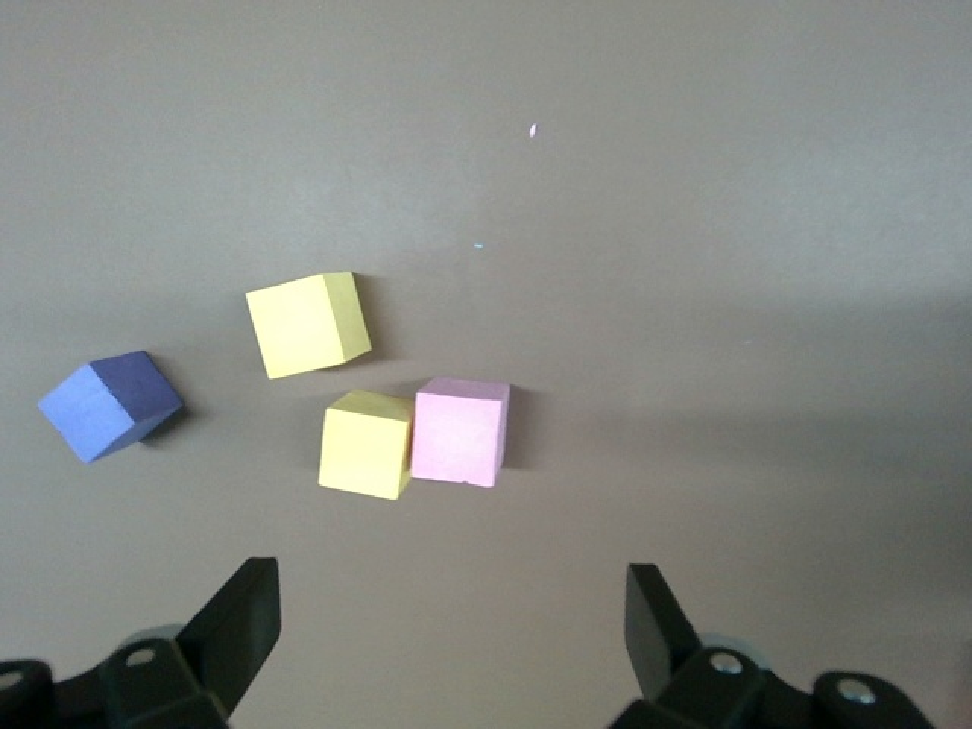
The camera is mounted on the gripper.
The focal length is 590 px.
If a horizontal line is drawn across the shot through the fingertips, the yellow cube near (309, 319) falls above it.
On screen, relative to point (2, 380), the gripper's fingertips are lower.
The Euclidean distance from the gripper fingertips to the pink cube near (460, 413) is 0.249 m.
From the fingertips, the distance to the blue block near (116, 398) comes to 0.394 m.
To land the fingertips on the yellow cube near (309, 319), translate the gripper 0.117 m to the left, 0.076 m up and 0.255 m forward.
